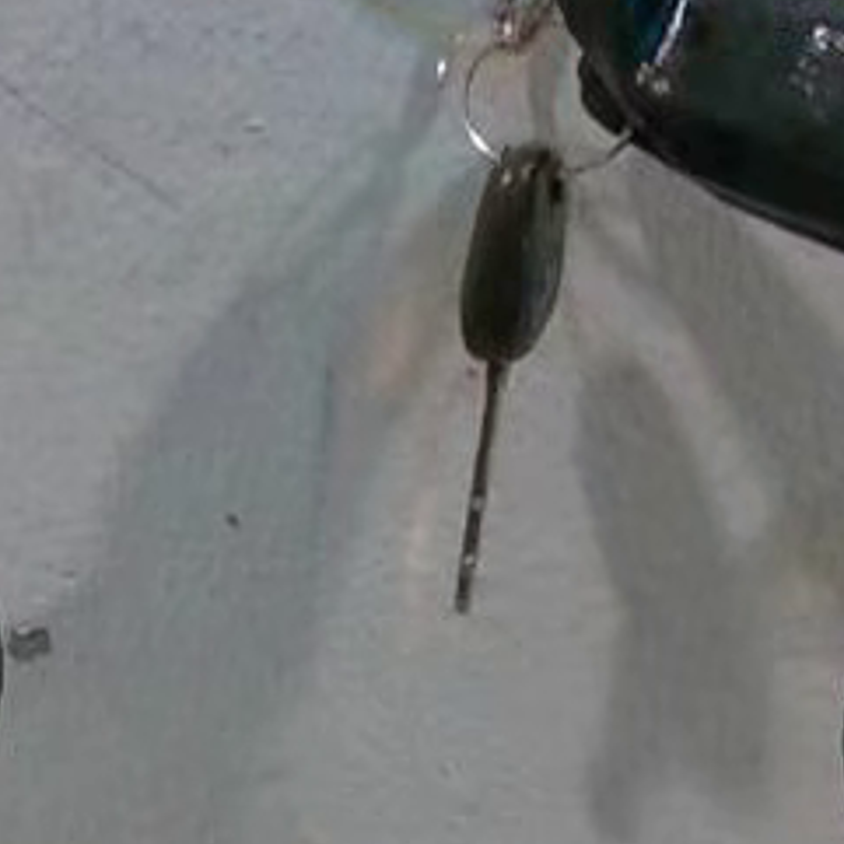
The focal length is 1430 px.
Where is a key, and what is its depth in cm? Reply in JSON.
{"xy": [516, 253], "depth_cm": 24.1}
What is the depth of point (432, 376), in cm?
26.2
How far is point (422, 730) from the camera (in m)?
0.289
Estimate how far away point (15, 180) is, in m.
0.236
